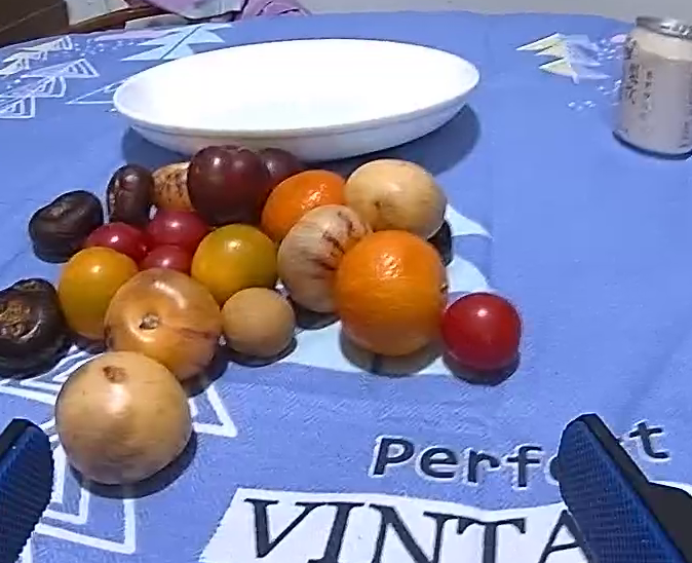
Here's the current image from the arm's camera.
**Question:** depth of the tablecloth at <612, 286>
Roughly is fine.
**Answer:** 283 millimeters.

**Question:** Estimate the camera's range to the surface at <532, 99>. Roughly is fine.
**Answer:** 491 millimeters.

**Question:** Which has more distance from the camera: the surface at <136, 241> or the surface at <227, 514>?
**Answer:** The surface at <136, 241>.

**Question:** i need the depth for the surface at <268, 84>
Roughly is fine.
**Answer:** 511 millimeters.

**Question:** The surface at <223, 174> is it farther from camera than the surface at <394, 514>? Reply YES or NO.
**Answer:** YES.

